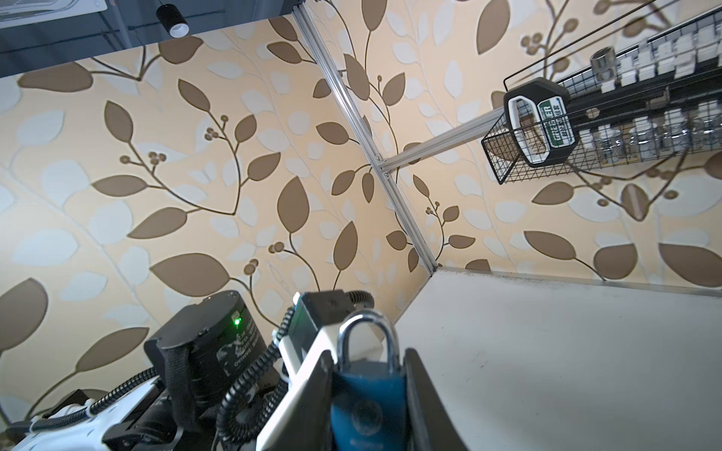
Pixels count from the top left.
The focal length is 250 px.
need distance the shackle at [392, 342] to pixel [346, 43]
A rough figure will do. Straight line: 0.86 m.
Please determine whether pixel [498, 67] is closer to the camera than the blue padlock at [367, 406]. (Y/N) N
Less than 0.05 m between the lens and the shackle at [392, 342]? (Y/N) N
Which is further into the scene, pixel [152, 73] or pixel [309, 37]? Pixel [309, 37].
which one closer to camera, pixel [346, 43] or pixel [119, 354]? The closer one is pixel [119, 354].
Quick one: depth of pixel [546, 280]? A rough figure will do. Close to 0.65 m.
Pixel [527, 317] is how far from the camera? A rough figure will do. Roughly 0.59 m.
